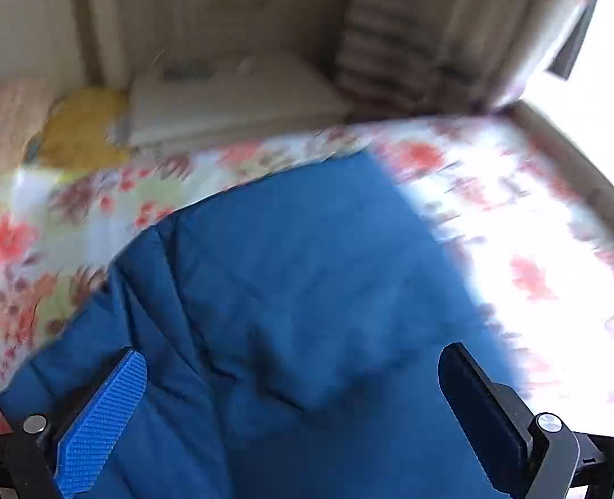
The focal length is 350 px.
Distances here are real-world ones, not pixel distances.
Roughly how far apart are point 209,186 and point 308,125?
1.586 ft

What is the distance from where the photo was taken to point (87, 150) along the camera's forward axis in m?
0.633

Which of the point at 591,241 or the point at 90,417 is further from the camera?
the point at 591,241

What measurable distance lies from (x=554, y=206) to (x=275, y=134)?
58.1 centimetres

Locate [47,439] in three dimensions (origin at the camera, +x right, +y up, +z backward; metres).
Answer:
(-0.060, -0.044, -0.055)

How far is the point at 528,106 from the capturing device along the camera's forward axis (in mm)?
522

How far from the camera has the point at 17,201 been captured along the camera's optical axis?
295 mm

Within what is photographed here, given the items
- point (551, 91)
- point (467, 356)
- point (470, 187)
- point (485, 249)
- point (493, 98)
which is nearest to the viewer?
point (467, 356)

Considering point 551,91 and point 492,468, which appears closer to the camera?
point 492,468

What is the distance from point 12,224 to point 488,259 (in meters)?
0.512

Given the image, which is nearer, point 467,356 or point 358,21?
point 467,356

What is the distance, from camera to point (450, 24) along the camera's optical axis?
1.903 ft

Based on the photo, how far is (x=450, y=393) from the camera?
0.334 feet

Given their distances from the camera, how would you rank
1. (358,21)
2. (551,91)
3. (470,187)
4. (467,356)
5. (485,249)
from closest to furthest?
1. (467,356)
2. (485,249)
3. (470,187)
4. (551,91)
5. (358,21)

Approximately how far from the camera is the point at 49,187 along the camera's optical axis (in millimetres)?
330

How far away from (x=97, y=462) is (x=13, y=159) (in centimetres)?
75.4

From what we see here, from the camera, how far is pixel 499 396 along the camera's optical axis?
0.256 feet

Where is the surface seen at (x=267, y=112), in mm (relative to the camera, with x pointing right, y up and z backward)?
(-86, 303, -733)

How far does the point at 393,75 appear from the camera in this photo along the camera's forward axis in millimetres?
796

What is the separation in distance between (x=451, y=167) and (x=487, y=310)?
0.211 m

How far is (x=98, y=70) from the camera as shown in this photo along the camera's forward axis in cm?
76.6

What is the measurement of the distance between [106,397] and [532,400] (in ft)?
1.026

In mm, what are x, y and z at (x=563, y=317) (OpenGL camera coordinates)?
(275, -71, -296)
